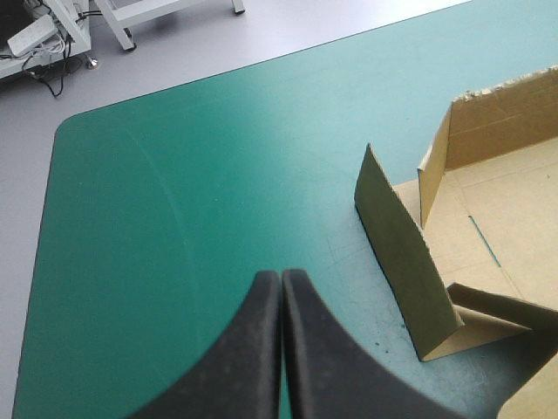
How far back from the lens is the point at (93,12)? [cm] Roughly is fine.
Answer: 233 cm.
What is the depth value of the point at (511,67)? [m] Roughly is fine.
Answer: 0.55 m.
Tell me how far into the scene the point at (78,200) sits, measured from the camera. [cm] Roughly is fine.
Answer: 56 cm.
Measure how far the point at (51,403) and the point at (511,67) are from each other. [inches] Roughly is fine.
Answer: 25 in.
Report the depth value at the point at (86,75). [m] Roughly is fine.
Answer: 2.20 m.
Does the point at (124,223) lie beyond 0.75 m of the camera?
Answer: No.
